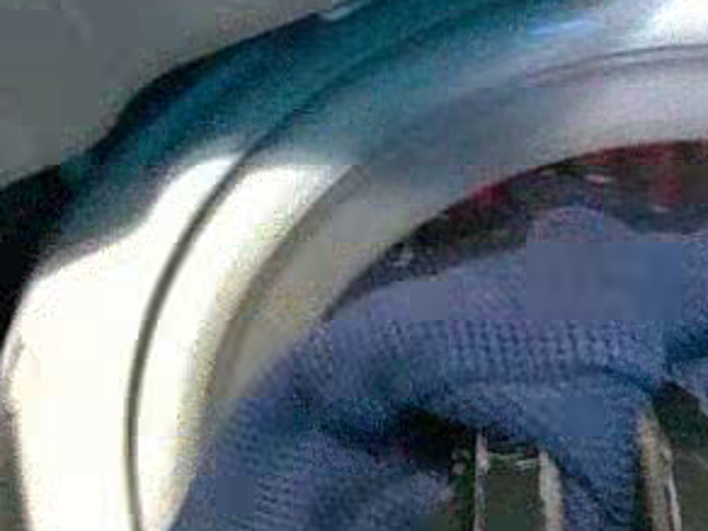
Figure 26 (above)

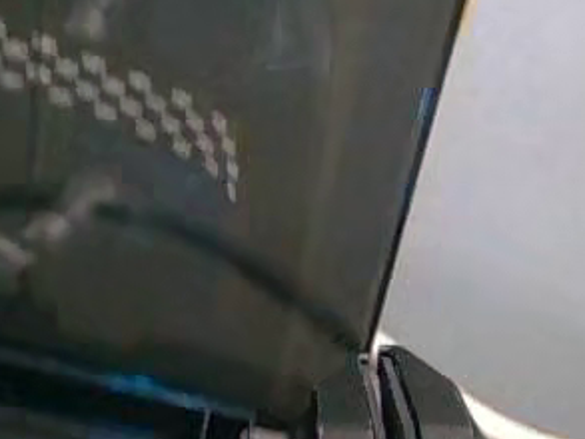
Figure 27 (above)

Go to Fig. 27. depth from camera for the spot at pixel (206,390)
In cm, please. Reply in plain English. The photo places the spot at pixel (206,390) at a depth of 34.9 cm.
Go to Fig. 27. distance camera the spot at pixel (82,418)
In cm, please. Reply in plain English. The spot at pixel (82,418) has a depth from the camera of 35.4 cm.
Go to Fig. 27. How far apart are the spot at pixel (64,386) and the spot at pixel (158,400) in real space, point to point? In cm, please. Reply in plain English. The real-world distance between the spot at pixel (64,386) and the spot at pixel (158,400) is approximately 4.3 cm.
